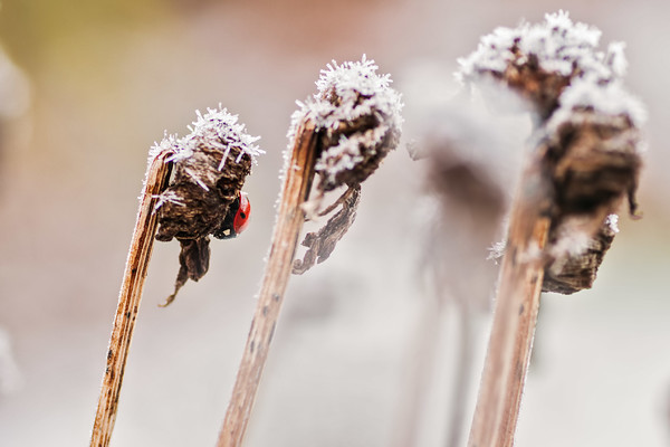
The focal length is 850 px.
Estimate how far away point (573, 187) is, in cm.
9.6
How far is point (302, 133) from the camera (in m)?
0.11
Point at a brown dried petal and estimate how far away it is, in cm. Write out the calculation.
Position in the image: (328, 232)
Edges: (297, 274), (360, 186)
Apparent span = sqrt((360 - 297)^2 + (274 - 186)^2) = 108 px
Real span ≈ 1.6 cm
Depth = focal length * real span / apparent span = 850 * 1.6 / 108 = 12.6 cm
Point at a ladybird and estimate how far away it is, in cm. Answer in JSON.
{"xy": [235, 218], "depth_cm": 12.8}
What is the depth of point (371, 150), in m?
0.11
